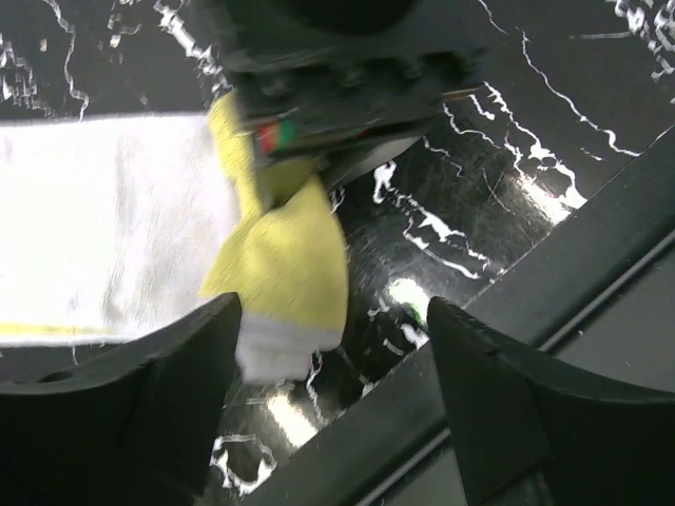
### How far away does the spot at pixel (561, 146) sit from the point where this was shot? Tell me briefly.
The estimated depth of the spot at pixel (561, 146) from the camera is 209 millimeters.

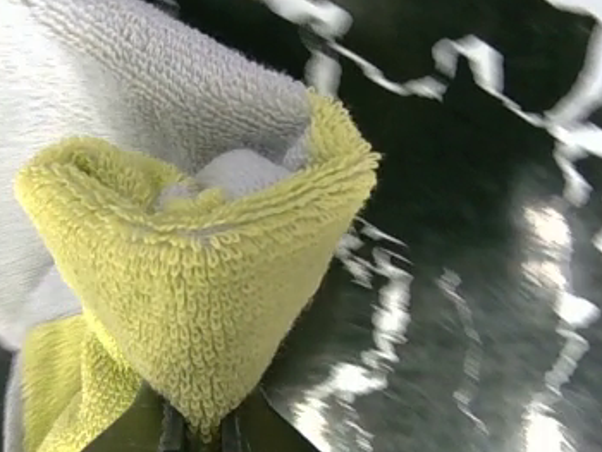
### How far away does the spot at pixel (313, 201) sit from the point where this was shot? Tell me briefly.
The estimated depth of the spot at pixel (313, 201) from the camera is 107 millimeters.

